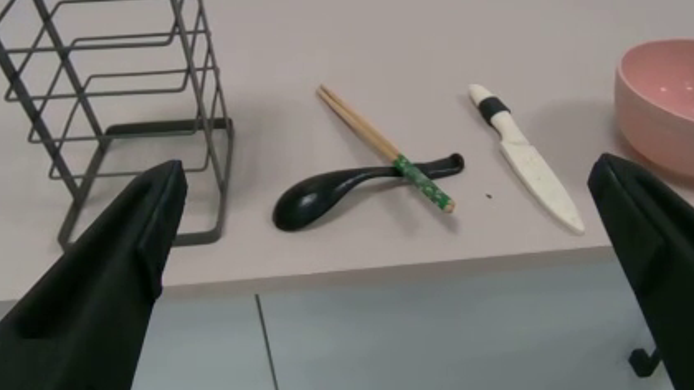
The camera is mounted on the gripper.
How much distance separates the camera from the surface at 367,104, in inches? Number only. 21.4
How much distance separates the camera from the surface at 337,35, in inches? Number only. 26.1
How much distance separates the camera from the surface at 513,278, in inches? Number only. 16.4
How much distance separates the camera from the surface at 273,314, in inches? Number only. 16.4
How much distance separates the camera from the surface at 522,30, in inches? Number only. 26.3
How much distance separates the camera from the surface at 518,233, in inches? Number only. 15.8
